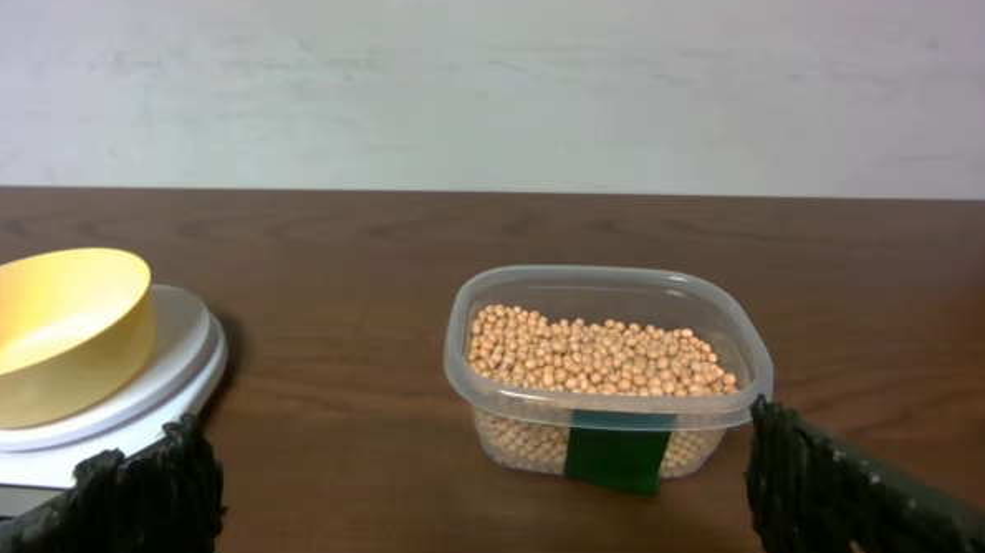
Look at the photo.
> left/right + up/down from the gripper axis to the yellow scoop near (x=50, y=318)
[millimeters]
left: 256mm, down: 86mm
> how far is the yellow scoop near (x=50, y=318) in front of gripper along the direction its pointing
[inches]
8.3in
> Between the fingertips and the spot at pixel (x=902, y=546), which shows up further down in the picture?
the spot at pixel (x=902, y=546)
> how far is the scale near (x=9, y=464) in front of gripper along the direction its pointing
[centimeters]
13.4cm
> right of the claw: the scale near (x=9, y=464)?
nope
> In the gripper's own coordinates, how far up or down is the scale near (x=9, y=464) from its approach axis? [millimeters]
down: 129mm
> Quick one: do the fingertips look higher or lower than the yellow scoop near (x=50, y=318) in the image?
lower
